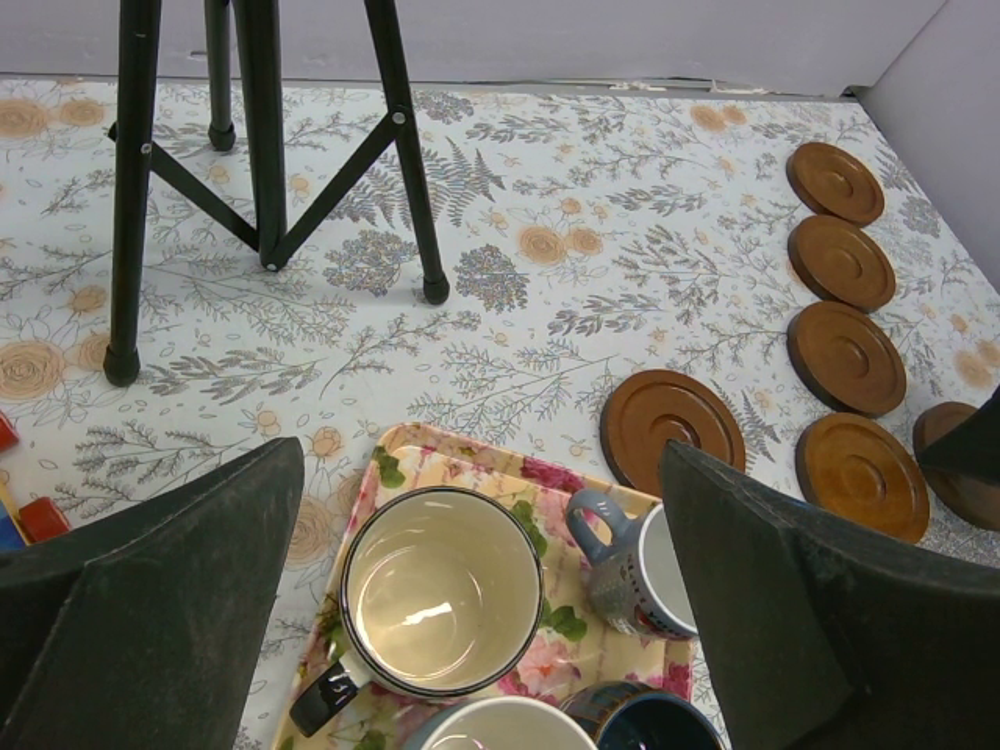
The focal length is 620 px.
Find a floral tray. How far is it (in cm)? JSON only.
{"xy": [399, 438], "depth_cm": 38.1}
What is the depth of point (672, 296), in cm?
50.8
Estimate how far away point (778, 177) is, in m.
0.627
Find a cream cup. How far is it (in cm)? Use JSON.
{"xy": [442, 594], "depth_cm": 34.1}
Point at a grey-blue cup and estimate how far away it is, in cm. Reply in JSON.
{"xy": [633, 571], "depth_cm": 29.8}
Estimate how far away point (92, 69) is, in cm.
46.6
